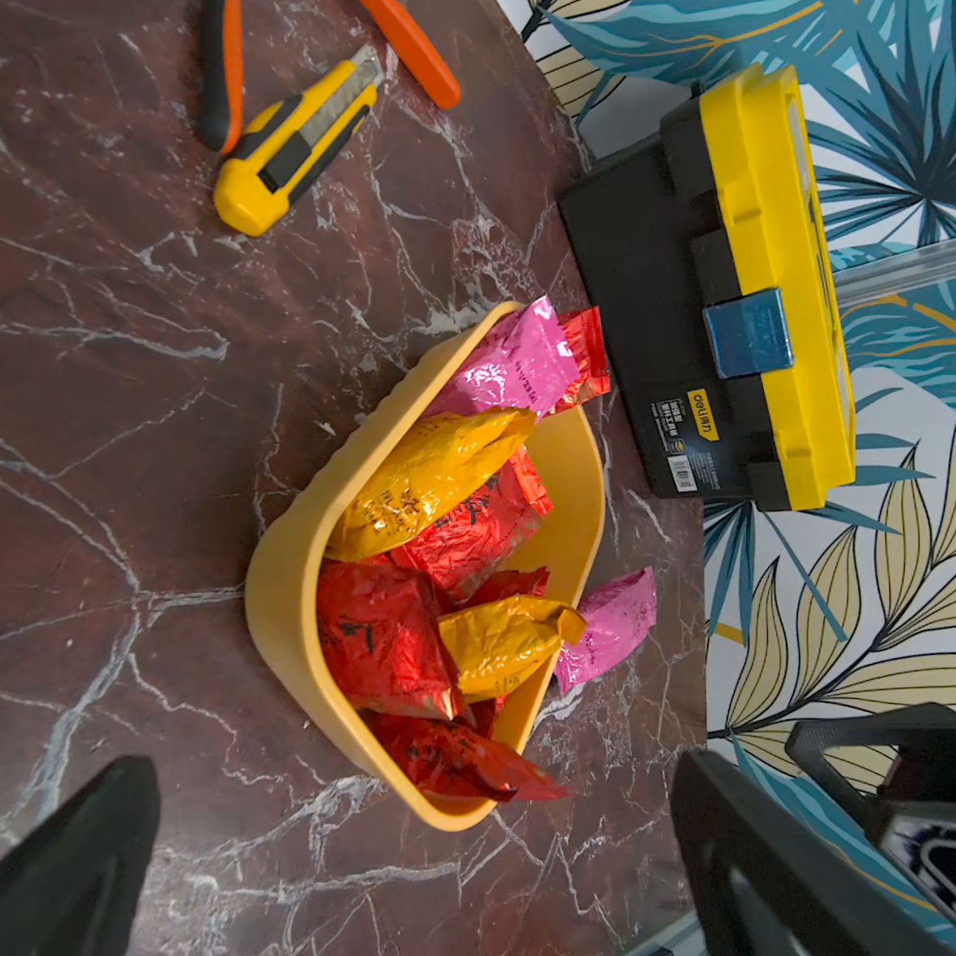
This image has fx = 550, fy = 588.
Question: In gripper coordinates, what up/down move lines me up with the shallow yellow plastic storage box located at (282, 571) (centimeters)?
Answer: 3.9 centimeters down

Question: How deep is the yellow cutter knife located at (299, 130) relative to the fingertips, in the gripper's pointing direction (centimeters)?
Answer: 24.7 centimeters

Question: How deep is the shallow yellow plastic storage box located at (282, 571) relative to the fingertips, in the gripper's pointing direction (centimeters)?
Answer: 10.6 centimeters

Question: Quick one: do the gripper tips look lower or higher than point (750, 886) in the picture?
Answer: higher

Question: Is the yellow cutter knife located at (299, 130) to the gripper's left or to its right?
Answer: left

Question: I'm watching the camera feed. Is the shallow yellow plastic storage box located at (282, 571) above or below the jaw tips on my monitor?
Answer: above

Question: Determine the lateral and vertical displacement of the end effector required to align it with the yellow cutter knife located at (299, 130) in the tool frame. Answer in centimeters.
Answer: 5.6 centimeters left, then 10.4 centimeters up

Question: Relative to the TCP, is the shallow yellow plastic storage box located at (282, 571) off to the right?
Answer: no

